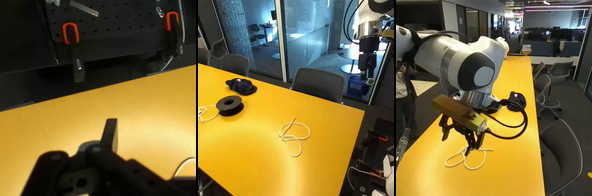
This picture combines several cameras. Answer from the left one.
How far from the camera would you say the spot at pixel (39, 91) is? 156.1 cm from the camera.
Measure how much further back the spot at pixel (55, 38) is relative to the spot at pixel (180, 192). 42.8 cm.
Guess how far the spot at pixel (87, 108) is from the lens. I'd estimate 59.2 cm.
Checking: how far is the spot at pixel (54, 145) from my camera right now? Its depth is about 58.9 cm.
